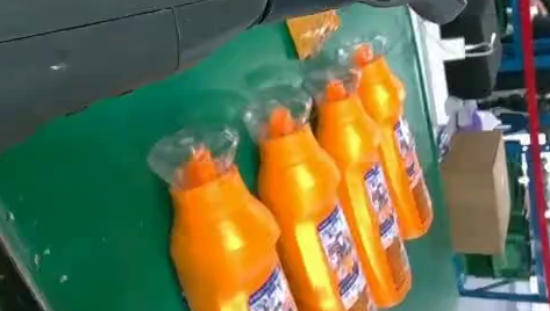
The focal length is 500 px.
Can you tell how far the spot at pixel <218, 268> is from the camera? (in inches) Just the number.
13.8
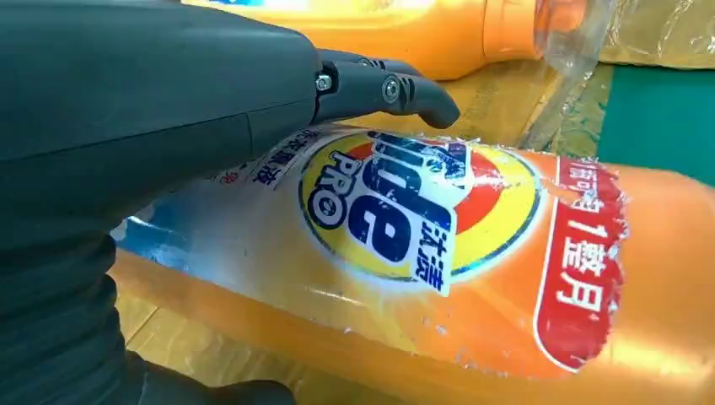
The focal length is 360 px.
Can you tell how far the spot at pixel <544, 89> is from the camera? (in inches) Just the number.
9.4
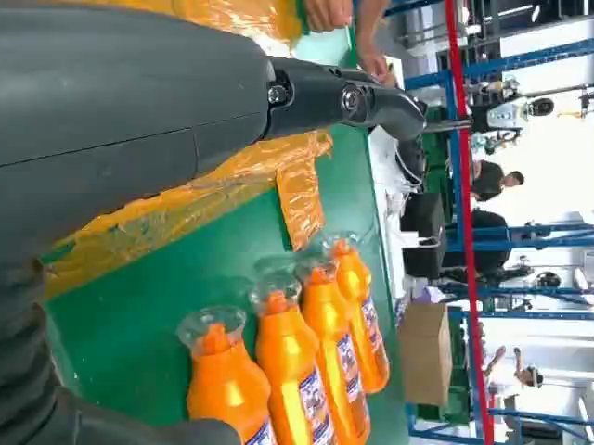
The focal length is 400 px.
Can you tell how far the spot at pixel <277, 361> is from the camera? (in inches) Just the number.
17.8
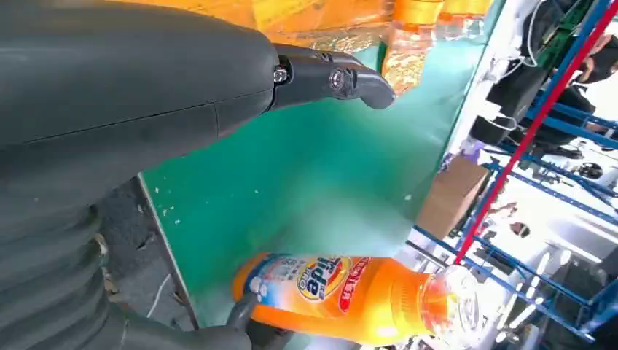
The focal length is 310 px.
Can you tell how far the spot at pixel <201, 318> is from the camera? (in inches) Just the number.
16.3
